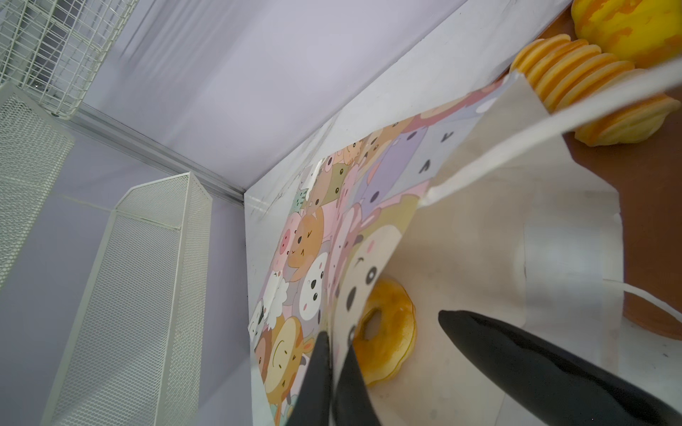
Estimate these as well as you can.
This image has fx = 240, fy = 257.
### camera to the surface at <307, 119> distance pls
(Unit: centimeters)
52.6 centimeters

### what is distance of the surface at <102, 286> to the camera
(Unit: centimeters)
31.7 centimeters

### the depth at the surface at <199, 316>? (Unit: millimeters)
290 millimeters

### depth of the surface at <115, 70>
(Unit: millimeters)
387 millimeters

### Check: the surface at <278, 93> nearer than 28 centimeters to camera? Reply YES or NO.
NO

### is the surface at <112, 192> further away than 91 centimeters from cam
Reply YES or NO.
NO

